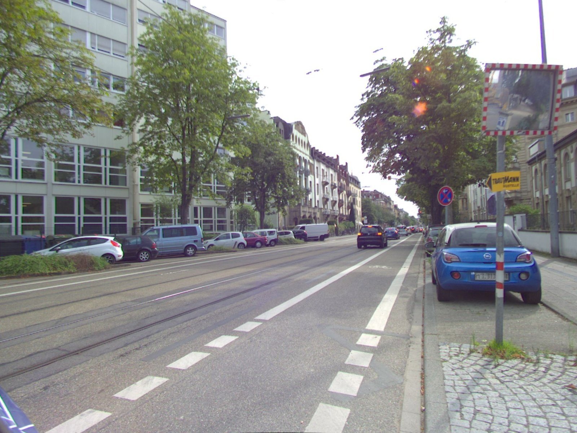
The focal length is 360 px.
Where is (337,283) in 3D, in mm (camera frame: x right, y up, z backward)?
(1469, -1981, -10962)

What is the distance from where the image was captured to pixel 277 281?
12014mm

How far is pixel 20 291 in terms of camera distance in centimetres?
1191

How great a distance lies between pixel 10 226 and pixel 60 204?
3.19 metres

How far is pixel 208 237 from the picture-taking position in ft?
130

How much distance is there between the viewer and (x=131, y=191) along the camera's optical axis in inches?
1126

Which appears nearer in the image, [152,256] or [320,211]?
[152,256]

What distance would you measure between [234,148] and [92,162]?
13487 mm

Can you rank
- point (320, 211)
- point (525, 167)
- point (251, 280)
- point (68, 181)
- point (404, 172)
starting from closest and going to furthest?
point (251, 280), point (68, 181), point (404, 172), point (525, 167), point (320, 211)

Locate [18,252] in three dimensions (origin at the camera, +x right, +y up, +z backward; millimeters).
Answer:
(-14092, -1795, -18568)

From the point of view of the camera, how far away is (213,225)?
131 ft

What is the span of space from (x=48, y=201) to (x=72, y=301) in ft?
62.6

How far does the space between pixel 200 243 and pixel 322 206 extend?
57.2 m

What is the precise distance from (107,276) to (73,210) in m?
18.2

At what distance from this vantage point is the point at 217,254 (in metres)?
25.7

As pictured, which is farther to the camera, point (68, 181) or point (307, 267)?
point (68, 181)

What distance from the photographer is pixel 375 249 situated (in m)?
24.4

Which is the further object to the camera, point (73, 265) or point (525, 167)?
point (525, 167)

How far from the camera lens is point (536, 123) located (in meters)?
3.81

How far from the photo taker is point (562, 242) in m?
13.9

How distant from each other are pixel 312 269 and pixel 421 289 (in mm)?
6239

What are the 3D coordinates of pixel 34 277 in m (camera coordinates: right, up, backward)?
(-9.28, -2.16, -13.04)

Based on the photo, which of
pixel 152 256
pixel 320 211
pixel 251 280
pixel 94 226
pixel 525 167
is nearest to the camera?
pixel 251 280
